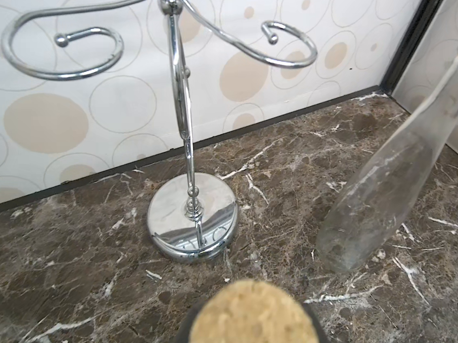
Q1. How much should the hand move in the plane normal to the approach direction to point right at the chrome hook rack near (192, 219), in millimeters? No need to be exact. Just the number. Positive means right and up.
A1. -84, -171

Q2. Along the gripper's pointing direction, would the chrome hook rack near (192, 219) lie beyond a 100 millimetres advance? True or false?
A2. true

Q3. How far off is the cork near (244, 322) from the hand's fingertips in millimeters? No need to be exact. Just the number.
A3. 30

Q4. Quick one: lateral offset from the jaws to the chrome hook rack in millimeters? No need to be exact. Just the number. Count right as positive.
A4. -84

